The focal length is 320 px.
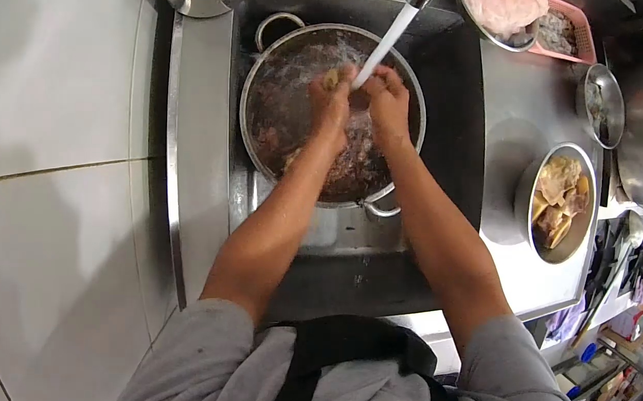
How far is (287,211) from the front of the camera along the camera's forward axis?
39.4 centimetres

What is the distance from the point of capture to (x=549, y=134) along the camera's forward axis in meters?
0.494

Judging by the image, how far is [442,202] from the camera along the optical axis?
0.369 metres

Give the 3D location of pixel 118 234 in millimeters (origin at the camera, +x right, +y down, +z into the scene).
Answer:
(-257, 45, 342)

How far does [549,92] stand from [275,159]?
573 millimetres

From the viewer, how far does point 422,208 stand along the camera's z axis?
1.210 ft

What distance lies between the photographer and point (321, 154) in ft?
1.375

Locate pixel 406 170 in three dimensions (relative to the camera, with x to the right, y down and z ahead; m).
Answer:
(0.109, -0.038, 0.393)

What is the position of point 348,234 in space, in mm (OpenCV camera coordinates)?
(68, 86, 784)

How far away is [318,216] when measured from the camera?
0.758 m

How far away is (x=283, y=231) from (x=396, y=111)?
21.3cm

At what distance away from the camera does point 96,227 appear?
28.7 cm

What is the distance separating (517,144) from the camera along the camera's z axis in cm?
48.1

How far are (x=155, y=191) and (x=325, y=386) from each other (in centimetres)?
40.6

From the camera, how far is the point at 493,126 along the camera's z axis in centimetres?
46.9
